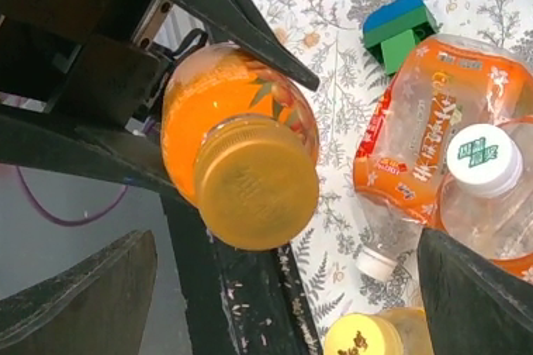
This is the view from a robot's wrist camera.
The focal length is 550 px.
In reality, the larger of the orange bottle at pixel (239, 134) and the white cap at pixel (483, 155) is the orange bottle.
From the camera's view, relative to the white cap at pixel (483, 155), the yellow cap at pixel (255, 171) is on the left.
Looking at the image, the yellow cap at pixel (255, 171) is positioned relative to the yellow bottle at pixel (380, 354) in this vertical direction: up.
